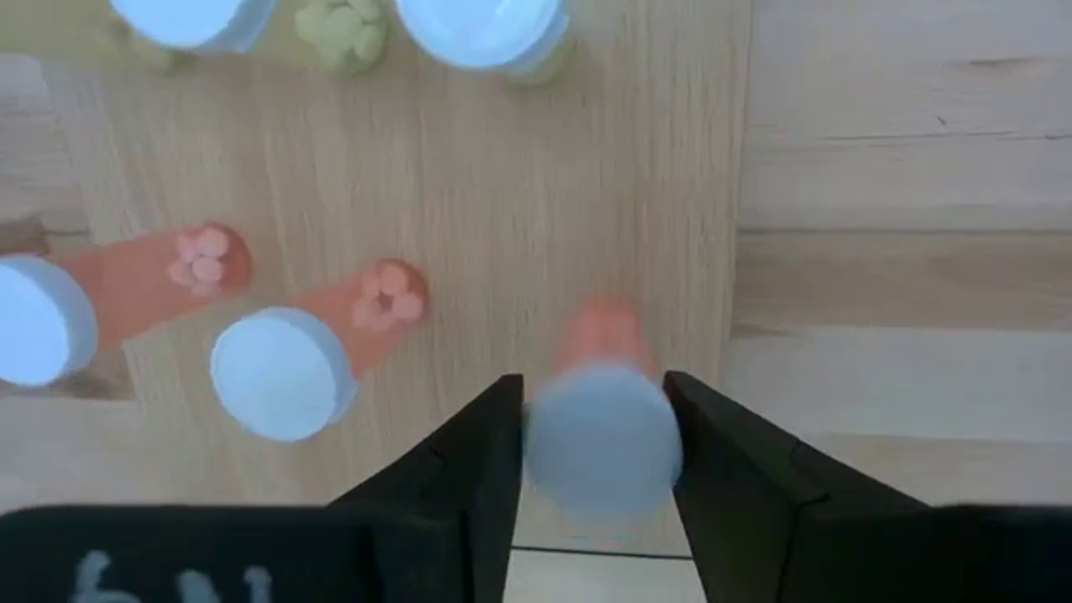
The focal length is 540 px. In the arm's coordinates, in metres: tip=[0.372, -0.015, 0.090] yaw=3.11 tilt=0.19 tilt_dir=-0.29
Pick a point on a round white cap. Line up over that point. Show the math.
Round white cap: pixel (600, 426)
Going straight down, the gripper lands at: (593, 397)
Gap right in the image ≈ 0.003 m
Gap up in the image ≈ 0.005 m (measured in the arm's xy plane; from this camera angle, the point appears below the landing spot)
Image right, in the arm's axes = (cos(yaw), sin(yaw)) = (cos(3.11), sin(3.11)) = (-1.000, 0.032)
Image up, in the arm's axes = (-sin(yaw), cos(yaw)) = (-0.032, -1.000)
Move = gap right · image right + gap up · image up = 0.003 · (-1.000, 0.032) + 0.005 · (-0.032, -1.000) = (-0.003, -0.005) m
Target = tip + move = (0.372, -0.015) + (-0.003, -0.005) = (0.369, -0.020) m
Length of the move = √((-0.003)² + (-0.005)²) = 0.006 m
Lined up already (within 0.02 m)? 0.006 < 0.02, so yes
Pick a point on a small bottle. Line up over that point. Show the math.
Small bottle: pixel (295, 354)
Going straight down, the gripper lands at: (593, 397)
Gap right in the image ≈ -0.052 m
Gap up in the image ≈ 0.012 m
Image right, in the arm's axes = (cos(yaw), sin(yaw)) = (cos(3.11), sin(3.11)) = (-1.000, 0.032)
Image up, in the arm's axes = (-sin(yaw), cos(yaw)) = (-0.032, -1.000)
Move = gap right · image right + gap up · image up = -0.052 · (-1.000, 0.032) + 0.012 · (-0.032, -1.000) = (0.052, -0.014) m
Target = tip + move = (0.372, -0.015) + (0.052, -0.014) = (0.424, -0.029) m
Length of the move = √(0.052² + (-0.014)²) = 0.054 m
Lined up already (within 0.02 m)? 0.054 ≥ 0.02, so no
